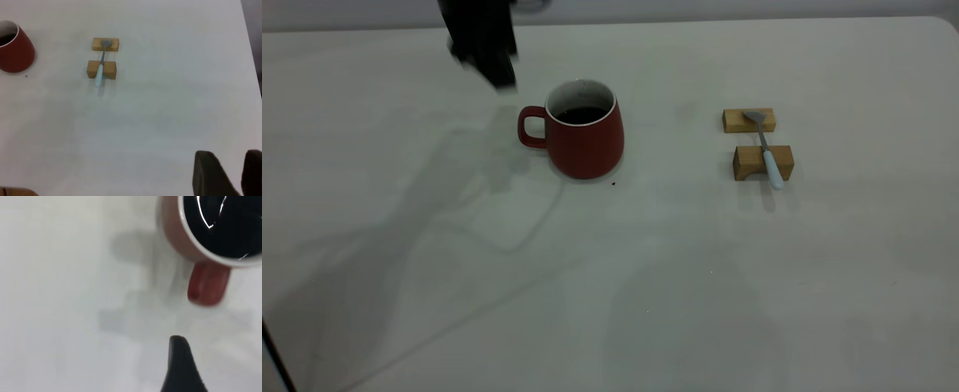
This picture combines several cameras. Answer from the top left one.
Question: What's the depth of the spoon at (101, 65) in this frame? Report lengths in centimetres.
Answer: The depth is 53.0 cm.

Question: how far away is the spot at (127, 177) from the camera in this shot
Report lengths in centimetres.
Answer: Depth: 45.1 cm.

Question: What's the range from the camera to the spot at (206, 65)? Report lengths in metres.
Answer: About 0.574 m from the camera.

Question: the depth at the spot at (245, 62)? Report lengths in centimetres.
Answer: The spot at (245, 62) sits about 57.6 cm away.

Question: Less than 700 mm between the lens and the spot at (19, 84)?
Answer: Yes.

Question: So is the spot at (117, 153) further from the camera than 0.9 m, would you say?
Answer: No.

